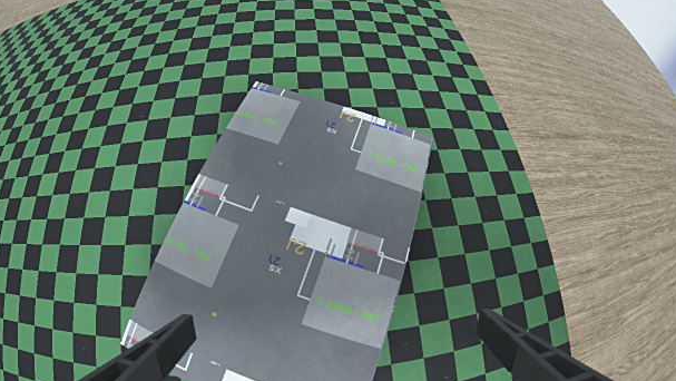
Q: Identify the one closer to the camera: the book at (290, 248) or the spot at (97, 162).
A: The book at (290, 248).
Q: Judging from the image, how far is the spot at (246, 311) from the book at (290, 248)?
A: Roughly 37 mm.
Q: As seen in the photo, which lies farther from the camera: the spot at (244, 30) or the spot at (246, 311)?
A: The spot at (244, 30).
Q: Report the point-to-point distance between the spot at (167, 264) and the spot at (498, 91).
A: Roughly 1738 mm.
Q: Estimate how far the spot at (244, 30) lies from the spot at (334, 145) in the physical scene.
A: Roughly 152 mm.
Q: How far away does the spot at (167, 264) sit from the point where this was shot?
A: Roughly 142 mm.
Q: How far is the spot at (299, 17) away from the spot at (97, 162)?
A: Roughly 208 mm.
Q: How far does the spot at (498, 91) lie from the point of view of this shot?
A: Roughly 1495 mm.
